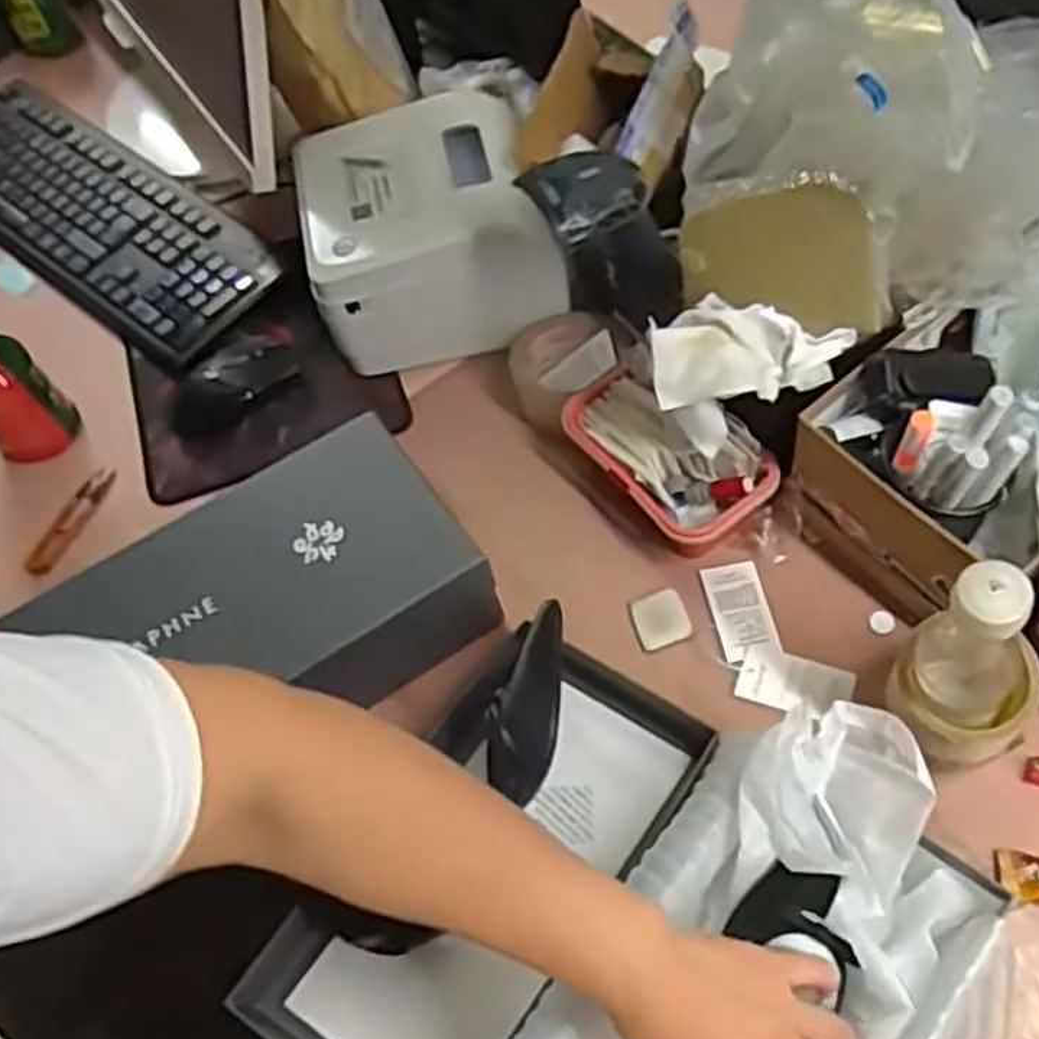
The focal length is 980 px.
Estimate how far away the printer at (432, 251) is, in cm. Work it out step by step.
Endpoints: (383, 112), (467, 358)
Physical size: about 21.7 cm
Apparent size = sqrt((467 - 383)^2 + (358 - 112)^2) = 260 px
Depth = focal length * physical size / apparent size = 980 * 21.7 / 260 = 81.8 cm
